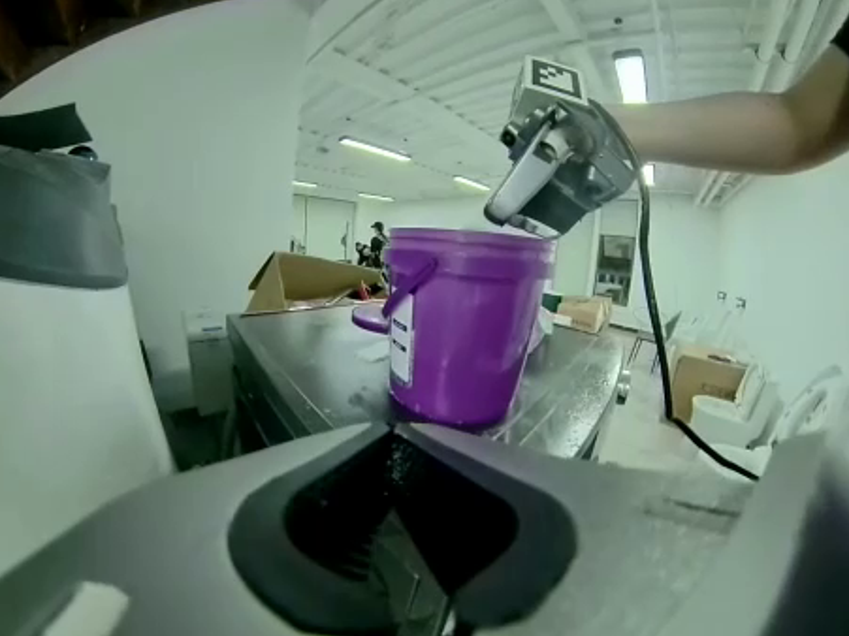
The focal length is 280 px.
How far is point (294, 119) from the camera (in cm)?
143.3
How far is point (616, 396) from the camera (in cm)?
30.1
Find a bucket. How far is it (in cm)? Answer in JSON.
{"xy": [462, 309], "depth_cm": 21.4}
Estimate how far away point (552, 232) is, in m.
0.265
